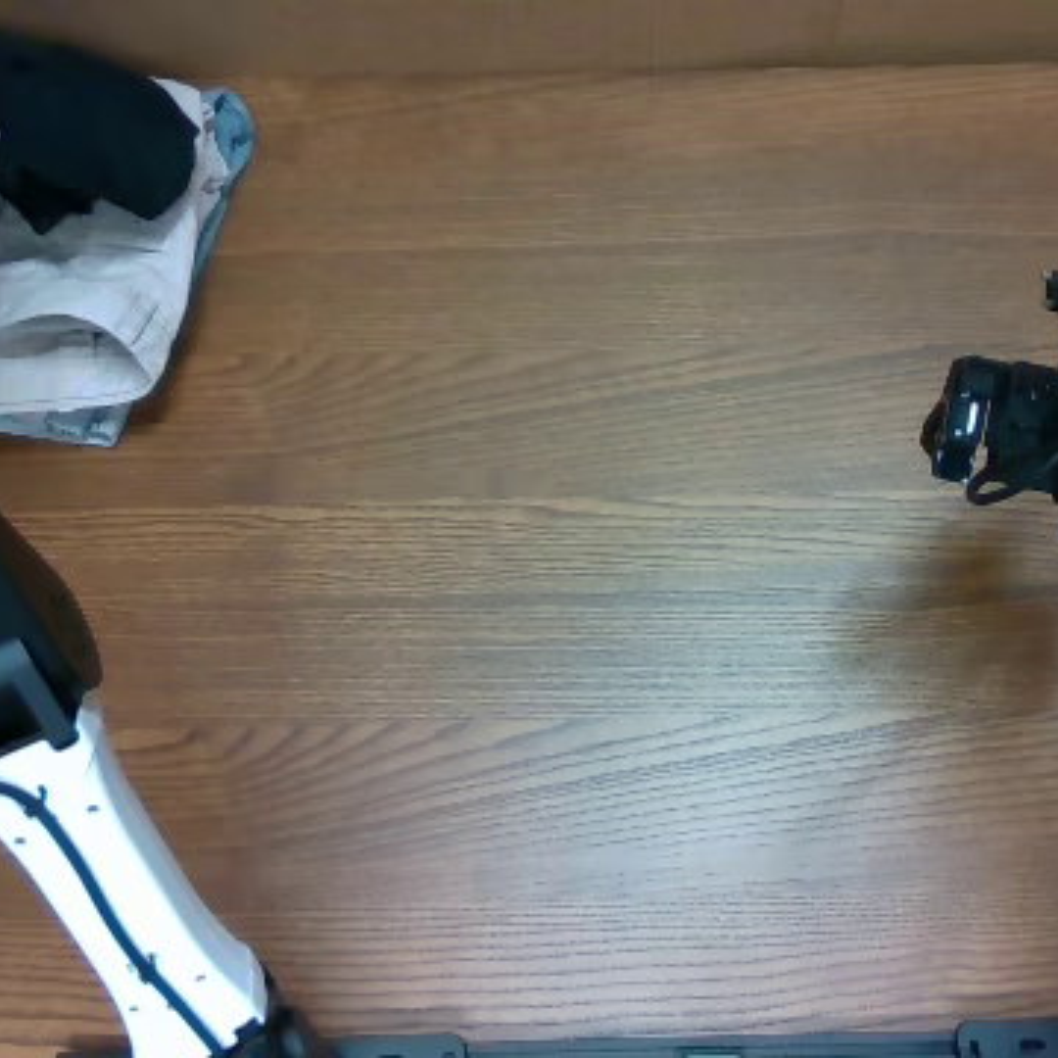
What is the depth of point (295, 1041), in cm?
69.2
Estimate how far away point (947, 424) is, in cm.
72.4
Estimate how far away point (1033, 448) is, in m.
0.710
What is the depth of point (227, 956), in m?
0.681
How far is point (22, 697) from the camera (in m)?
0.571
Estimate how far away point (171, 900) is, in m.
0.646
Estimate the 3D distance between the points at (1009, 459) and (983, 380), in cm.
4.9
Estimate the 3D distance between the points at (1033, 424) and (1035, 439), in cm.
0.8
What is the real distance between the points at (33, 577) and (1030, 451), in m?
0.487
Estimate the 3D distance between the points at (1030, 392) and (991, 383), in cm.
2.4
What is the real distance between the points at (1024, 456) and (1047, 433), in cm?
1.7
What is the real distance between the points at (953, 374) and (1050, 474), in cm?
7.4
